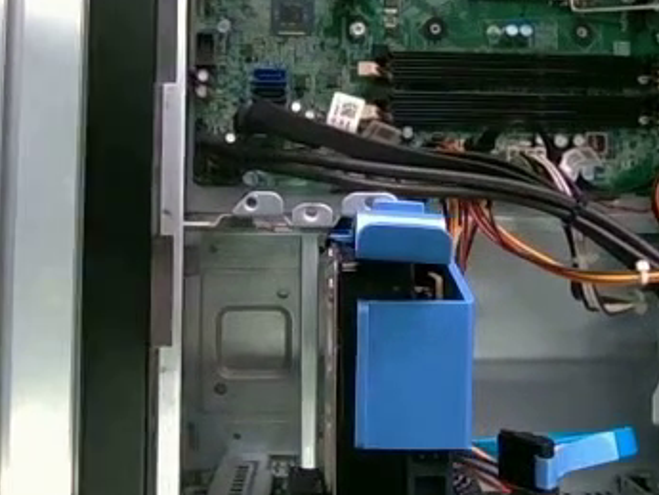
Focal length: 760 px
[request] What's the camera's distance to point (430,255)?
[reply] 129 millimetres
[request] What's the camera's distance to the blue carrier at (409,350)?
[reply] 125 millimetres
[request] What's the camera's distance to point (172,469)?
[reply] 221 millimetres
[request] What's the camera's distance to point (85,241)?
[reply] 213 millimetres
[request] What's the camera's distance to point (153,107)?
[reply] 214 millimetres
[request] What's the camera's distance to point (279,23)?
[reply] 367 millimetres
